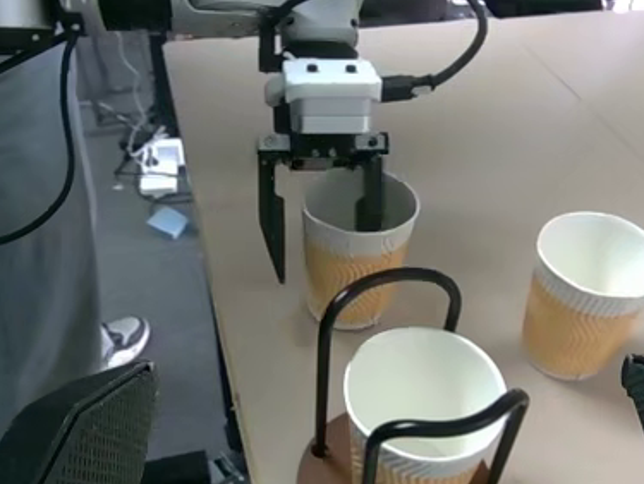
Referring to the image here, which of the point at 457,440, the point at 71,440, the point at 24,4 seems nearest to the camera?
the point at 71,440

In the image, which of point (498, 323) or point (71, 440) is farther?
point (498, 323)

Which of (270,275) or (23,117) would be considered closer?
(270,275)

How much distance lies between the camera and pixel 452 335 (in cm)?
31.2

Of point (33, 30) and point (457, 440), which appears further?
point (33, 30)

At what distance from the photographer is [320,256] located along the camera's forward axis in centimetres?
41.1

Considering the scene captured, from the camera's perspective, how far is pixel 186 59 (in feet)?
2.323

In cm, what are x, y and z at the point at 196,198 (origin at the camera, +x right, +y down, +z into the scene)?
(-9.9, -3.3, 53.6)

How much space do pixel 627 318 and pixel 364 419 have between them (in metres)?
0.168

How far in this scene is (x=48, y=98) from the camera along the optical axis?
60.4 cm

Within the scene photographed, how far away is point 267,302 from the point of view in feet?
1.477

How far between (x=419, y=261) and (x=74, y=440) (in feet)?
1.368

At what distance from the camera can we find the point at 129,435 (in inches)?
3.56

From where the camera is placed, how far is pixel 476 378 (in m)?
0.302

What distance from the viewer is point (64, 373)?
0.777 metres

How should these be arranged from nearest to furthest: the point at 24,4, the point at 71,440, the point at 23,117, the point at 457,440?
the point at 71,440, the point at 457,440, the point at 24,4, the point at 23,117

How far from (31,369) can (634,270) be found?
0.632 meters

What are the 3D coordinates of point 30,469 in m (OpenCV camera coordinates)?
(-0.030, 0.023, 0.067)

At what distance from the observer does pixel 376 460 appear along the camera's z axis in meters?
0.253

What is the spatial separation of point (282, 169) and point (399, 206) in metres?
0.169

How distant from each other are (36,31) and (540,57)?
53.3cm

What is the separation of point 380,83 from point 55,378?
578 millimetres

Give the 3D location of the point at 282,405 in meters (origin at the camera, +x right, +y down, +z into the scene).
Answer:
(-0.023, 0.096, 0.387)
